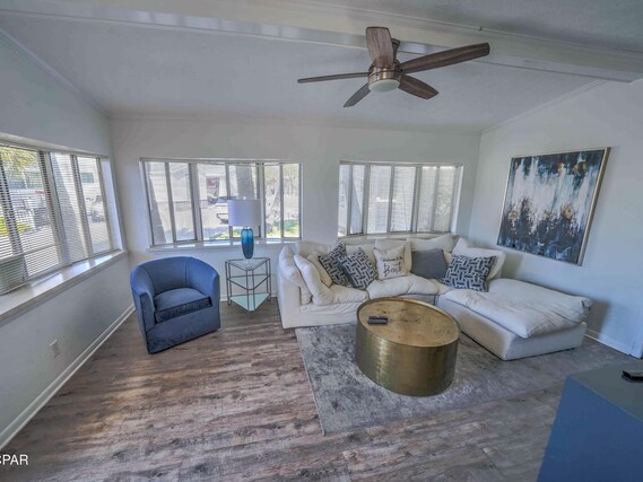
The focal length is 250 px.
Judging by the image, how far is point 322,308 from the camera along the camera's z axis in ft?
9.48

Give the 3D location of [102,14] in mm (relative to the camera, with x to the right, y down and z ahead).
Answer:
(-1272, -1311, 1380)

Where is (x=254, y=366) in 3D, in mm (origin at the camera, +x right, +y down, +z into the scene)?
(-620, 1142, 2259)

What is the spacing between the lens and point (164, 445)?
1536 mm

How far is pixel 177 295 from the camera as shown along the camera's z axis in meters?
2.58

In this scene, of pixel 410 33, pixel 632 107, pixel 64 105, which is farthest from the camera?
pixel 632 107

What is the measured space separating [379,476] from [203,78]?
3.30 m

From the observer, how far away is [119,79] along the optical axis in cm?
219

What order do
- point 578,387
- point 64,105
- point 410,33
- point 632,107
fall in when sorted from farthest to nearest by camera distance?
point 632,107 > point 64,105 > point 410,33 > point 578,387

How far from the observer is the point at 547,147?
3280 mm

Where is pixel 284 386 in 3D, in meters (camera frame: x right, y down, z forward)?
(-0.32, 1.19, 2.04)

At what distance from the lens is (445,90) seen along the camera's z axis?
2.78 m

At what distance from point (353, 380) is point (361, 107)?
2997 millimetres

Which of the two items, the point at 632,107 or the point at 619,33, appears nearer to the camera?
the point at 619,33

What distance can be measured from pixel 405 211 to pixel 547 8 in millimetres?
2876

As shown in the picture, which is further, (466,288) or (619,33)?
(466,288)

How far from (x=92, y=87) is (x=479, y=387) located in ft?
14.3

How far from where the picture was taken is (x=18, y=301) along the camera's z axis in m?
1.63

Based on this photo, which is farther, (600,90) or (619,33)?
(600,90)

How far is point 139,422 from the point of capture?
1.67 metres

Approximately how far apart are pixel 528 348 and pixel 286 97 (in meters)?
3.48

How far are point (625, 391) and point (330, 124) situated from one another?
11.6 ft

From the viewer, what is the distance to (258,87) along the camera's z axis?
2.48 metres
